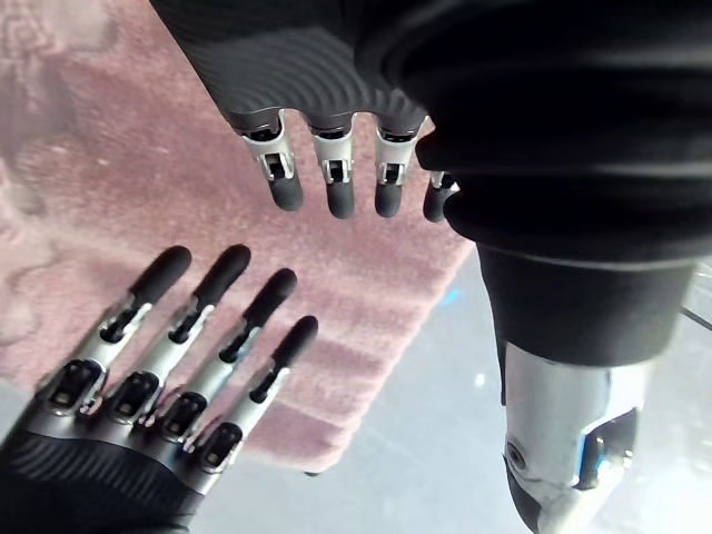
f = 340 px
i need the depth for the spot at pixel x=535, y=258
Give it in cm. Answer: I'd say 5.7 cm.
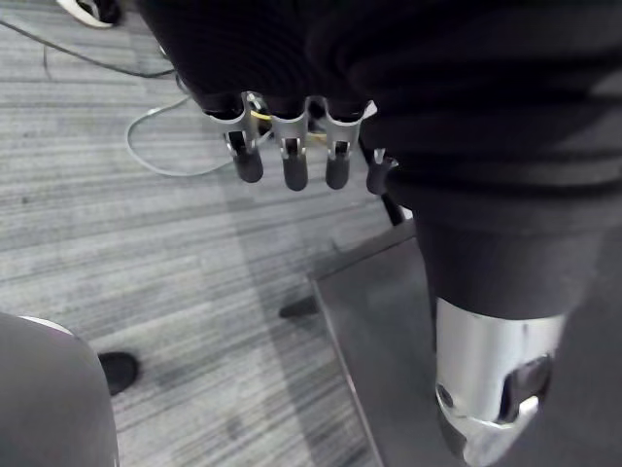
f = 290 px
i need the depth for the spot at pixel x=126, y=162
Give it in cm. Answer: I'd say 60.0 cm.
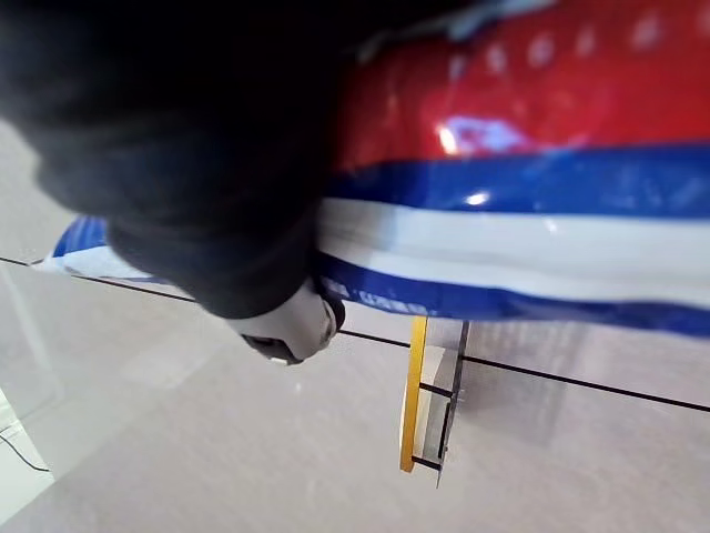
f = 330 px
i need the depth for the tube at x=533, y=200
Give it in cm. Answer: I'd say 5.4 cm.
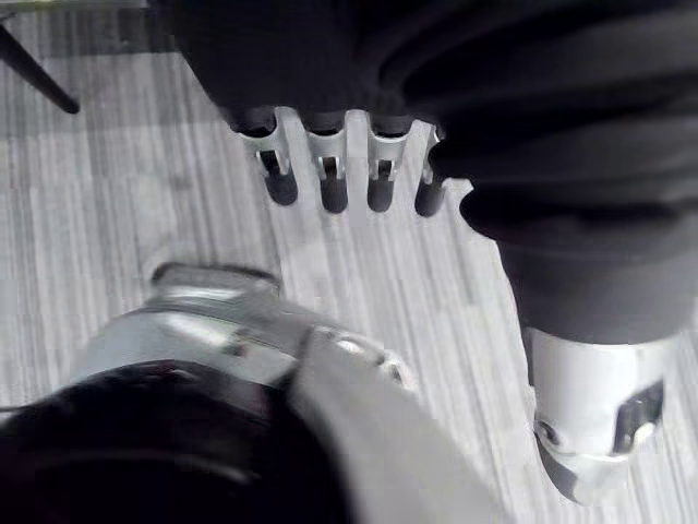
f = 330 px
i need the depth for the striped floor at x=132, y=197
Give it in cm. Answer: I'd say 53.5 cm.
